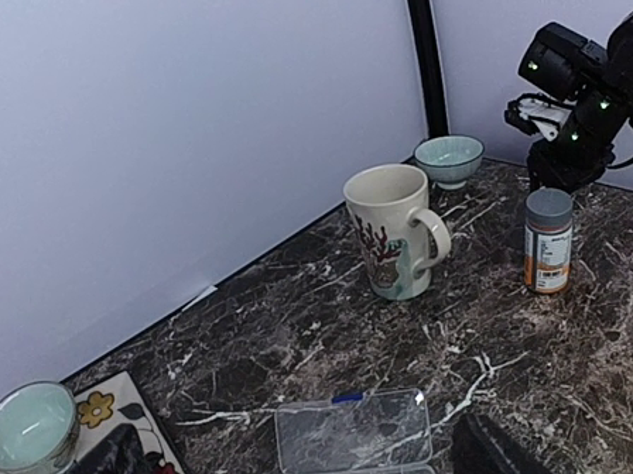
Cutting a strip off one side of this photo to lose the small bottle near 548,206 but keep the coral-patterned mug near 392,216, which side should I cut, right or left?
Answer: right
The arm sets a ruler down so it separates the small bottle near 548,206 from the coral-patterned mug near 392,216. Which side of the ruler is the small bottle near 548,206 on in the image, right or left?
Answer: right
